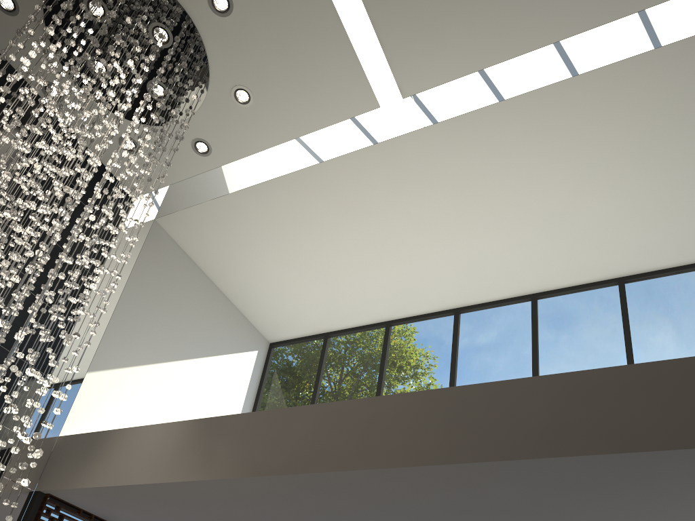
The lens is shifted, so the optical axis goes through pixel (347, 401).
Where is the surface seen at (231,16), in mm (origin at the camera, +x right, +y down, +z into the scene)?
(-868, -2868, 4363)

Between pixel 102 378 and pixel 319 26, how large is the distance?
11.4 feet

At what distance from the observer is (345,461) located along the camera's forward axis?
349 cm

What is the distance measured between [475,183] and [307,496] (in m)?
3.29

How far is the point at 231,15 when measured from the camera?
172 inches

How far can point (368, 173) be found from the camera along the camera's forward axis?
5.38 meters

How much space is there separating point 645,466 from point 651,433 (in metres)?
0.19

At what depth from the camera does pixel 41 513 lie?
464 cm

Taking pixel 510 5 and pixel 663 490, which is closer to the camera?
pixel 663 490

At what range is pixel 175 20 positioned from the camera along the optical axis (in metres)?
4.44

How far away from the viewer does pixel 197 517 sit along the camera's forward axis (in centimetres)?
471

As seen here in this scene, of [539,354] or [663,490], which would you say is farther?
[539,354]

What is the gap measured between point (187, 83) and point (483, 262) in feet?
10.7

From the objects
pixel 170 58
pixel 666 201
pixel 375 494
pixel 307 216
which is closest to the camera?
pixel 375 494

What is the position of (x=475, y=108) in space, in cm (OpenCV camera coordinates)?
(103, -235, 470)

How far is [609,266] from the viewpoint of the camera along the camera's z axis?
5931 millimetres

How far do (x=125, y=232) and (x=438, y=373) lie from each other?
3.51m

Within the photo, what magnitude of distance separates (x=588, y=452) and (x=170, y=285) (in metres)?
4.94

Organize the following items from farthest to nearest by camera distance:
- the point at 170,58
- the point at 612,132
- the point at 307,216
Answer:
the point at 307,216
the point at 612,132
the point at 170,58

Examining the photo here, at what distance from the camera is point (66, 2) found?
14.0 ft

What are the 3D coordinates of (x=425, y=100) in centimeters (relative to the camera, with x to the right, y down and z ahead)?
(62, -242, 470)

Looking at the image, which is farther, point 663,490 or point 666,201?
point 666,201

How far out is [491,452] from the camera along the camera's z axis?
309 centimetres
